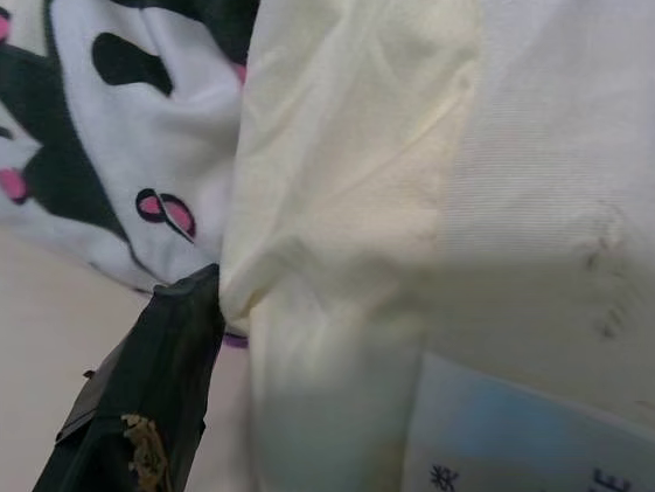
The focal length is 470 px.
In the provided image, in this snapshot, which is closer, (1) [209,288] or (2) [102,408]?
(2) [102,408]

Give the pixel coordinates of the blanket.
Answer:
(348,220)

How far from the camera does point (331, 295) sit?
81 mm

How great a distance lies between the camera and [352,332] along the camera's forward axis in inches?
3.02

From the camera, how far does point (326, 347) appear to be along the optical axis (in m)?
0.081

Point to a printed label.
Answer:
[534, 466]

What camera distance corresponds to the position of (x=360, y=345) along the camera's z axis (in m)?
0.076

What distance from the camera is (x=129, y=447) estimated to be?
67 millimetres

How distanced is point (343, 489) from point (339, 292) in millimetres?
32

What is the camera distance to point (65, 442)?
6.7cm

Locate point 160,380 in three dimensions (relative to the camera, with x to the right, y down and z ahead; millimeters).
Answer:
(-25, 20, 71)

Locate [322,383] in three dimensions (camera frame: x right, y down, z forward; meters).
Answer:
(-0.001, 0.023, 0.081)

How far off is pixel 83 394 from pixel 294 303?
0.038 metres

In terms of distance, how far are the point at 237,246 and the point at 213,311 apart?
1.4 cm

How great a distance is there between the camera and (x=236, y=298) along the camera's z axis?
94 millimetres

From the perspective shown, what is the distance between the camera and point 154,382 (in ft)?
0.231
